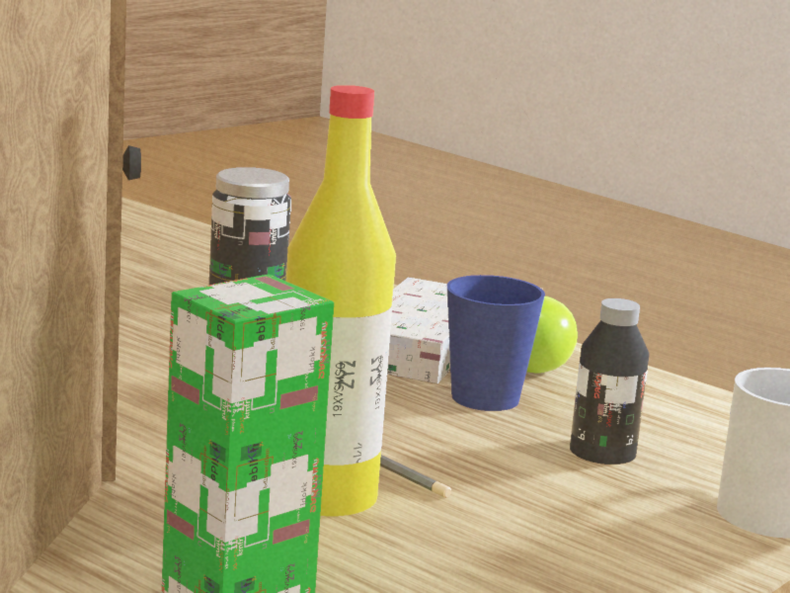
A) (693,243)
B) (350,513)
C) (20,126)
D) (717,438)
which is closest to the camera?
(20,126)

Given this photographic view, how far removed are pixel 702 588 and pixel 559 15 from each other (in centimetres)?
374.1

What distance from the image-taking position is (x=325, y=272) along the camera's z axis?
1.112 m

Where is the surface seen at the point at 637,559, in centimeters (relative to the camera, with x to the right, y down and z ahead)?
(16.9, 18.3, 113.6)

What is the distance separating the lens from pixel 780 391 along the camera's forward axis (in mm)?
1235

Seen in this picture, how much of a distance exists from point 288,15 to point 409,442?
161.52 inches

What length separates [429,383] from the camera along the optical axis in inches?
56.51

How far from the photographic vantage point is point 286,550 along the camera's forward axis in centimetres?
100.2

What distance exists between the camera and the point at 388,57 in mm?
5209

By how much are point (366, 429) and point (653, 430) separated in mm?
319

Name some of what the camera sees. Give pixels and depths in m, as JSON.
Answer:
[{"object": "bottle", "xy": [360, 289], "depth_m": 1.117}, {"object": "mug", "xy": [757, 454], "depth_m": 1.177}]

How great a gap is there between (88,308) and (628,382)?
0.428 m

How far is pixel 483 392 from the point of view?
54.20 inches

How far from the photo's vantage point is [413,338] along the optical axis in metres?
1.432

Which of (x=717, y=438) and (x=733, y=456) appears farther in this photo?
(x=717, y=438)

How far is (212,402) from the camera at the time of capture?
0.952m

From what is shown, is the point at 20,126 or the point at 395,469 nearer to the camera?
the point at 20,126

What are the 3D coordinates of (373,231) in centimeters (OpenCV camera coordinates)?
(-1.5, -4.4, 112.1)
